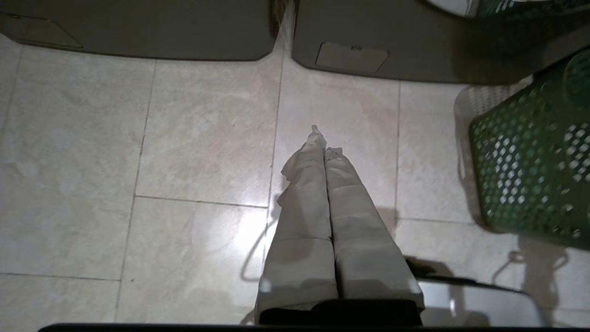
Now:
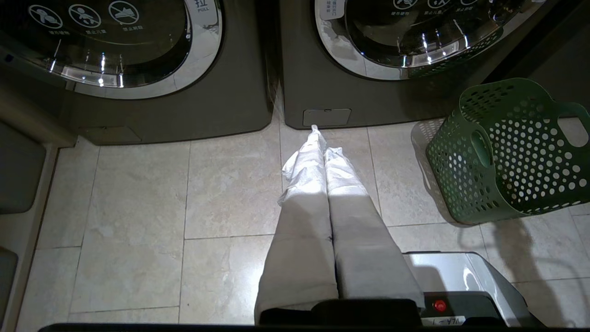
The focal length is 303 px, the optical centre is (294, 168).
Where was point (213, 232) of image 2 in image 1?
[175, 192]
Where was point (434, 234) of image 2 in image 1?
[457, 236]
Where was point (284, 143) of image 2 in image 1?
[286, 85]
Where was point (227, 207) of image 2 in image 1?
[197, 162]
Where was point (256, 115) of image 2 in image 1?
[252, 37]
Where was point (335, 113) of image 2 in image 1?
[366, 55]
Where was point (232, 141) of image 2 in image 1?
[215, 70]
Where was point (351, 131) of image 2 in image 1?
[379, 83]
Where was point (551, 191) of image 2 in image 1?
out of view
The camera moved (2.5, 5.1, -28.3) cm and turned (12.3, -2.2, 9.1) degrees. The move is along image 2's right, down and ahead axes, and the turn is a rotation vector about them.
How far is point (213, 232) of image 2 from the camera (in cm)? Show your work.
In image 1: (175, 192)
Lens distortion: small
Corrected for the turn = (175, 192) rotated by (-12.3, 2.2, -9.1) degrees = (194, 277)
Parallax in y = 277 - 232 = 45 px
Pixels from centre = 277 - 168 = 109 px
Depth = (focal length * move down - pixels from centre * move ahead) / parallax = (303 * 5.1 - 109 * (-28.3)) / 45 = (1545.3 - (-3084.7)) / 45 = 4630 / 45 = 102.9 cm
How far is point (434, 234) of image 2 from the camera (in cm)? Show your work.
In image 1: (457, 236)
Lens distortion: small
Corrected for the turn = (457, 236) rotated by (-12.3, 2.2, -9.1) degrees = (499, 280)
Parallax in x = 499 - 434 = 65 px
Pixels from centre = 499 - 294 = 205 px
Depth = (focal length * move right - pixels from centre * move ahead) / parallax = (303 * 2.5 - 205 * (-28.3)) / 65 = (757.5 - (-5801.5)) / 65 = 6559 / 65 = 100.9 cm
